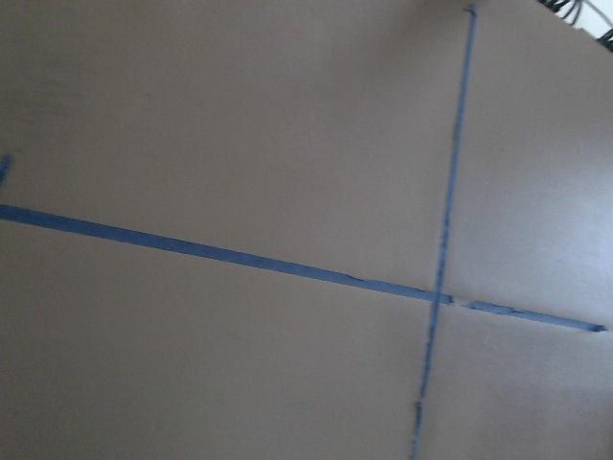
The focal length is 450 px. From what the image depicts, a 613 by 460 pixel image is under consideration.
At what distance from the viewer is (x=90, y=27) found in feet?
1.071

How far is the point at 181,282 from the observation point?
346 mm

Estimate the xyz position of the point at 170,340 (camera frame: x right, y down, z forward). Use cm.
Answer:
(-10.4, 8.2, 34.0)

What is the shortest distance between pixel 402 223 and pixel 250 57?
8.44 inches

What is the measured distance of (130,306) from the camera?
328 millimetres

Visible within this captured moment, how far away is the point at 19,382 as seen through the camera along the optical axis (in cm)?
29.3

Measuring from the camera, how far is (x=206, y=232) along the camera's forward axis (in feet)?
1.173

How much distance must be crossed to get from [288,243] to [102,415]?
192 millimetres

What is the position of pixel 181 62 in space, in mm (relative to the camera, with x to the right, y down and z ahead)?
(-100, -136, 356)

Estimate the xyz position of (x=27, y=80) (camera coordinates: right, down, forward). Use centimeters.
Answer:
(-19.3, -10.5, 30.6)

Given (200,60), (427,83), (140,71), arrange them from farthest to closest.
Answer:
(427,83) > (200,60) > (140,71)

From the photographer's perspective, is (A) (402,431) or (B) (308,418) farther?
(A) (402,431)

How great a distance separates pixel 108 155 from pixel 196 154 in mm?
65

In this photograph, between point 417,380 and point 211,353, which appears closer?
point 211,353

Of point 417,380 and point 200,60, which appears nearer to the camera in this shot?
point 200,60

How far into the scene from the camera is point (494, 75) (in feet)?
1.740

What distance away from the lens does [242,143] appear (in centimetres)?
37.7

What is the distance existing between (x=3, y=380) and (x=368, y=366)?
290mm

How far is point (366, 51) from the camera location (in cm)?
44.4

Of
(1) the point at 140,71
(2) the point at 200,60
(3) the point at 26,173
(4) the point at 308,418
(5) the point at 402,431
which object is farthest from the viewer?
(5) the point at 402,431

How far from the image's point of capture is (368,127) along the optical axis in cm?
43.9

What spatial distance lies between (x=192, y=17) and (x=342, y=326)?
295 mm

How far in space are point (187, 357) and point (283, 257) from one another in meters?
0.113
